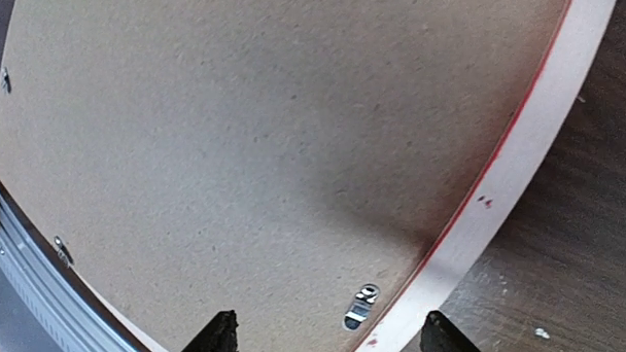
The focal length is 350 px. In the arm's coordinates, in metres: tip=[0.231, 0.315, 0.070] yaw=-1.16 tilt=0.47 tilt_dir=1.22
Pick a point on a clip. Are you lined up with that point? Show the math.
Clip: pixel (360, 306)
Going straight down, the gripper lands at: (368, 268)
Error right in the image ≈ -0.002 m
Error up in the image ≈ -0.018 m
Image right, in the arm's axes = (cos(yaw), sin(yaw)) = (cos(-1.16), sin(-1.16)) = (0.399, -0.917)
Image up, in the arm's axes = (-sin(yaw), cos(yaw)) = (0.917, 0.399)
Move = error right * image right + error up * image up = -0.002 * (0.399, -0.917) + (-0.018) * (0.917, 0.399) = (-0.017, -0.005) m
New position = tip + move = (0.231, 0.315) + (-0.017, -0.005) = (0.214, 0.310) m
Length of the move = sqrt((-0.017)^2 + (-0.005)^2) = 0.018 m
Lined up (within 0.02 m)? 0.018 < 0.02, so yes
